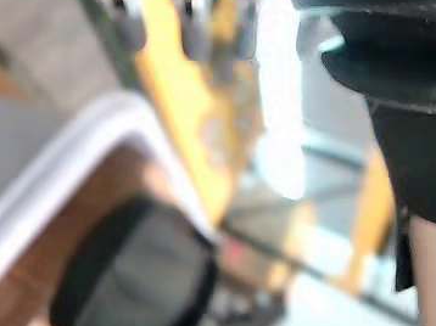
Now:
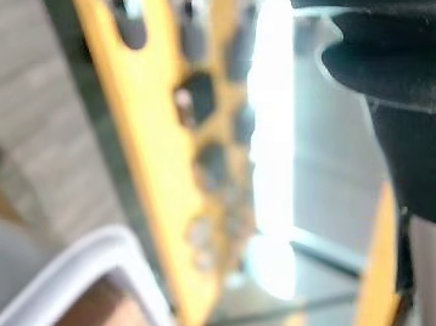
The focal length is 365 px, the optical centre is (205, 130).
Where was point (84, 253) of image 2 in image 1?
[101, 115]
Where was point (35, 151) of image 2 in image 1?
[40, 53]
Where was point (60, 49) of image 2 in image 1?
out of view
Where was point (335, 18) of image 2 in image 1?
on the gripper
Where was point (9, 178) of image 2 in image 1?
[18, 81]
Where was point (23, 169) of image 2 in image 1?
[31, 72]
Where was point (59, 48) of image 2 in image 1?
out of view
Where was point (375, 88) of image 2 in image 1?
on the gripper
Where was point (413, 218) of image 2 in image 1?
on the gripper
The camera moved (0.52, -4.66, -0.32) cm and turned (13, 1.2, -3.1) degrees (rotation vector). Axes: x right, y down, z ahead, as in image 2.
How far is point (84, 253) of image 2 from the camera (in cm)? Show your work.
Same point in image 1: (101, 115)
Lens distortion: small
Without the rotation = (101, 115) rotated by (-13, -1.2, 3.1) degrees = (90, 193)
Parallax in y = 193 - 253 = -60 px
Pixels from centre = 193 - 130 = 63 px
Depth = (focal length * move down - pixels from centre * move ahead) / parallax = (365 * (-4.66) - 63 * (-0.32)) / (-60) = (-1700.9 - (-20.16)) / (-60) = -1680.74 / (-60) = 28.0 cm
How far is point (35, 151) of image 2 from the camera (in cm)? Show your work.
Same point in image 1: (40, 53)
Lens distortion: small
Without the rotation = (40, 53) rotated by (-13, -1.2, 3.1) degrees = (37, 128)
Parallax in y = 128 - 151 = -23 px
Pixels from centre = 128 - 130 = -2 px
Depth = (focal length * move down - pixels from centre * move ahead) / parallax = (365 * (-4.66) - (-2) * (-0.32)) / (-23) = (-1700.9 - 0.64) / (-23) = -1701.54 / (-23) = 74.0 cm
